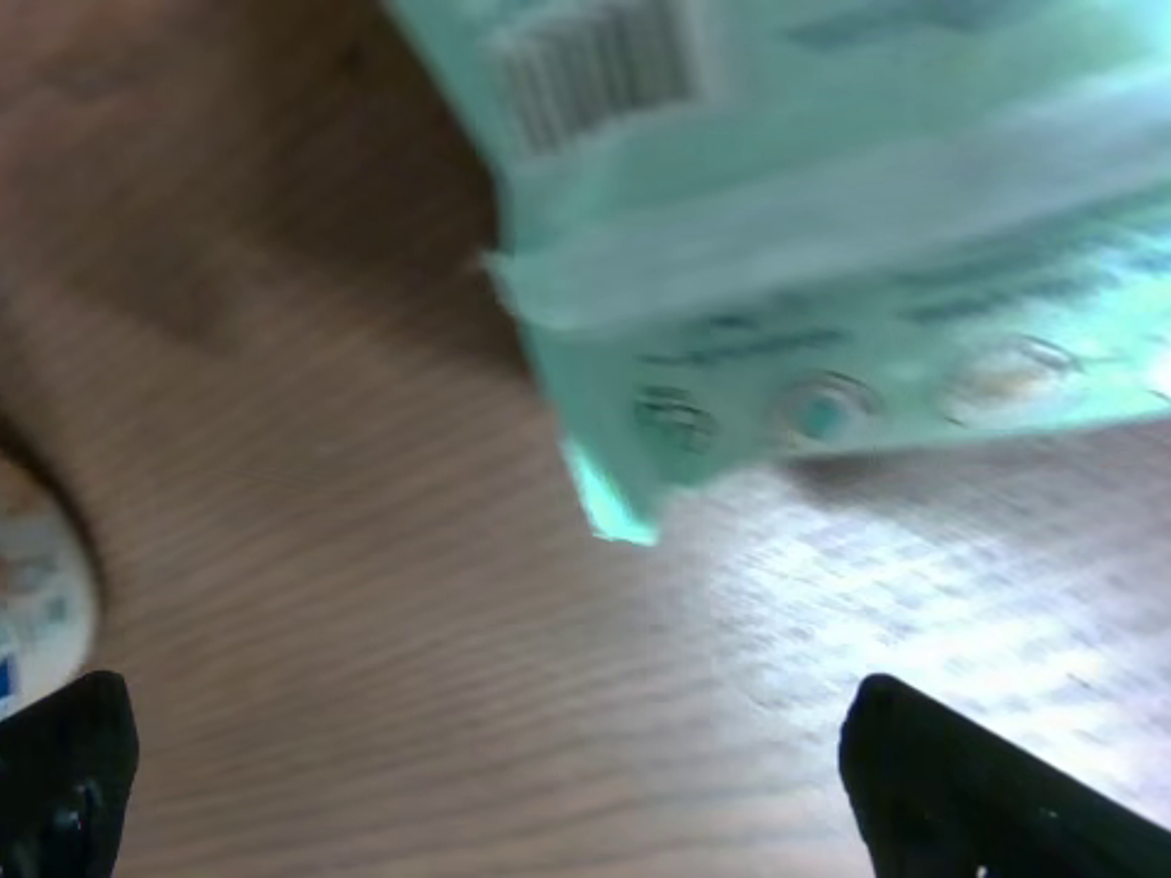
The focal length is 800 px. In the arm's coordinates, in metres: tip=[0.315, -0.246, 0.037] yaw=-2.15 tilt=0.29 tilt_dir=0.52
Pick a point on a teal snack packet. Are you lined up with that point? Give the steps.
Teal snack packet: at (867, 220)
Spot straight below the gripper: (541, 558)
Error right in the picture: about 0.038 m
Error up in the picture: about 0.058 m
Picture right, in the arm's axes = (cos(yaw), sin(yaw)) = (cos(-2.15), sin(-2.15)) = (-0.547, -0.837)
Picture up, in the arm's axes = (-sin(yaw), cos(yaw)) = (0.837, -0.547)
Move = error right * picture right + error up * picture up = 0.038 * (-0.547, -0.837) + 0.058 * (0.837, -0.547) = (0.028, -0.064) m
Target = tip + move = (0.315, -0.246) + (0.028, -0.064) = (0.343, -0.310) m
Length of the move = sqrt(0.028^2 + (-0.064)^2) = 0.070 m
Lined up (within 0.02 m)? 0.070 >= 0.02, so no
